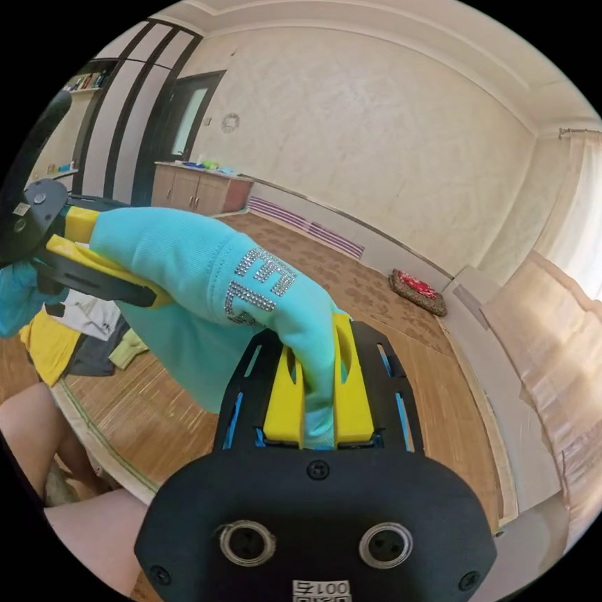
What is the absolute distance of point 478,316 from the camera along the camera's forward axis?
43.37 inches

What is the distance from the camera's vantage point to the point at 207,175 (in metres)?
1.464

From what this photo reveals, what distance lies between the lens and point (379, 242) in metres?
1.723

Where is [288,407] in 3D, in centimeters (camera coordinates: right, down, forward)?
(-0.5, 3.9, 6.5)

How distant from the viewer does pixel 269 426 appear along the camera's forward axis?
0.059 metres

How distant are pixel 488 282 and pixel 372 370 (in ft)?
6.226

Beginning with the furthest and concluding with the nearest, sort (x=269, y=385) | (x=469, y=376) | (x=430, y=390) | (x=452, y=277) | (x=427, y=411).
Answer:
(x=452, y=277) > (x=469, y=376) > (x=430, y=390) > (x=427, y=411) > (x=269, y=385)

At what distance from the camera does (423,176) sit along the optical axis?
1.348 metres

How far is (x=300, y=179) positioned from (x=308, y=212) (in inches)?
13.18

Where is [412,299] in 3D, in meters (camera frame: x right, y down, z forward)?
(0.917, -0.022, 1.446)

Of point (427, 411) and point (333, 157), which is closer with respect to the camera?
point (427, 411)

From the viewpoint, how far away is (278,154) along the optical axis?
62.87 inches

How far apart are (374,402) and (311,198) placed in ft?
6.362

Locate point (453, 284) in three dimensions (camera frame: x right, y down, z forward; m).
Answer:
(1.538, -0.203, 1.591)

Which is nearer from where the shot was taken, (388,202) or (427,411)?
(427,411)

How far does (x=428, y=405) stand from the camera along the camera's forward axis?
0.565m

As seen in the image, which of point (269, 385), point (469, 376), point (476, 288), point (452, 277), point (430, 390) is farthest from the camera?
point (452, 277)

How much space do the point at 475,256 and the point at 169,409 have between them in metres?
2.451

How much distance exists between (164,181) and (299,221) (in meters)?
1.525

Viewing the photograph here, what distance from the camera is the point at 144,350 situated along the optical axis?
1.232 feet

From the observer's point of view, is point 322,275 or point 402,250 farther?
point 402,250

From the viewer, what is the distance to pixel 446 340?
1.126 m

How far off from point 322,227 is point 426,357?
144.4cm
